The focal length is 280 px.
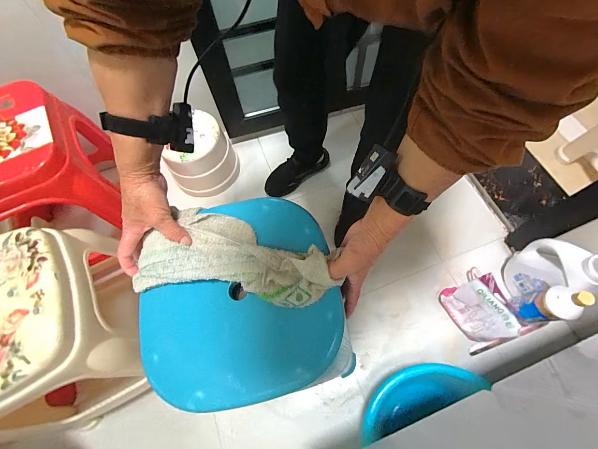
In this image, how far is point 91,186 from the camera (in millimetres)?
703

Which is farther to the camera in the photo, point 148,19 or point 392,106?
point 392,106

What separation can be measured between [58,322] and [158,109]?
387 millimetres

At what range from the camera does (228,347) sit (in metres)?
0.39

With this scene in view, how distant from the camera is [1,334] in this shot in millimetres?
453

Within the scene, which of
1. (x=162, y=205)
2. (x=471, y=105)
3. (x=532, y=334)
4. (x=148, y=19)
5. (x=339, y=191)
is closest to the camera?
(x=471, y=105)

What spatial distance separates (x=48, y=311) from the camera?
0.47 meters

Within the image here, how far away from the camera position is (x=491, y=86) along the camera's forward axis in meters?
0.23

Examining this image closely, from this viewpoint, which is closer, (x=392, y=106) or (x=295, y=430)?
(x=392, y=106)

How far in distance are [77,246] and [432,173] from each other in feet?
2.18

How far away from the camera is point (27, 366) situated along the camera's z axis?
432mm

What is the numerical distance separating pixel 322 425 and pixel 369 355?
224 millimetres

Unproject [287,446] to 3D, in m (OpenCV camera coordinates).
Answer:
(-0.031, 0.581, 0.744)

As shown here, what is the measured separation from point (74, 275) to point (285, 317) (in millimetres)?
416

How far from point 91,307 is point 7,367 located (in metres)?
0.13

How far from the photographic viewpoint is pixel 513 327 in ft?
2.28

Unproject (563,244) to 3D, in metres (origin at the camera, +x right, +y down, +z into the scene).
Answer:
(0.632, 0.047, 0.681)

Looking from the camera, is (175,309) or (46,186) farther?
(46,186)

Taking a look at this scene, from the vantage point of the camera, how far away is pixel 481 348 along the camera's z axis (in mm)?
794

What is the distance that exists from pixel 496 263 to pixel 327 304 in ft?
2.49

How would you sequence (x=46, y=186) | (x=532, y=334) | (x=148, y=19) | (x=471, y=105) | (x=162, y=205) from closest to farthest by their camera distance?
(x=471, y=105) → (x=148, y=19) → (x=162, y=205) → (x=46, y=186) → (x=532, y=334)

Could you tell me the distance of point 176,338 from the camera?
393 millimetres

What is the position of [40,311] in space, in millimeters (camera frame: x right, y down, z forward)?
(-422, 142, 462)
